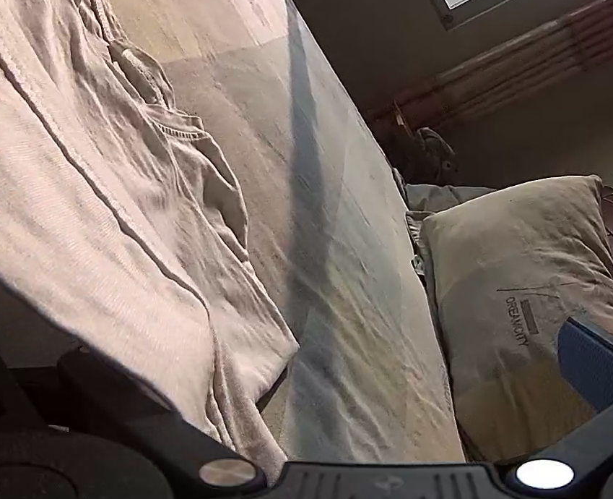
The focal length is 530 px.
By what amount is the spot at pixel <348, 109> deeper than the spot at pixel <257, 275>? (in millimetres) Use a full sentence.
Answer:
Subtracting the depth of the spot at pixel <257, 275> from that of the spot at pixel <348, 109> gives 913 millimetres.
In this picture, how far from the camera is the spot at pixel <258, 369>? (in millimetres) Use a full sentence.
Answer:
The spot at pixel <258, 369> is at a depth of 320 millimetres.
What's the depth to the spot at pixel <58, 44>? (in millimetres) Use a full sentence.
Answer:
Along the camera's viewing axis, the spot at pixel <58, 44> is 285 millimetres out.
